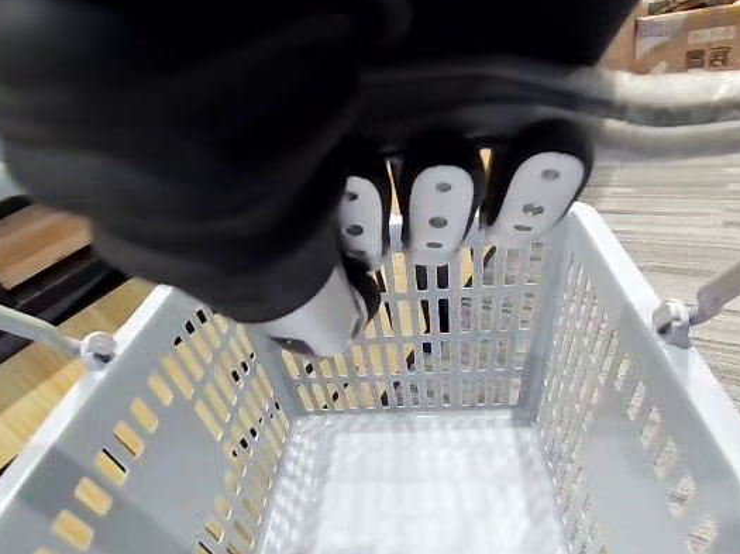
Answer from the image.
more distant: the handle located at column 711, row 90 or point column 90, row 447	Point column 90, row 447
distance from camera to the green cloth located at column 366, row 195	Not in the image
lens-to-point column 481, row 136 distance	0.080 metres
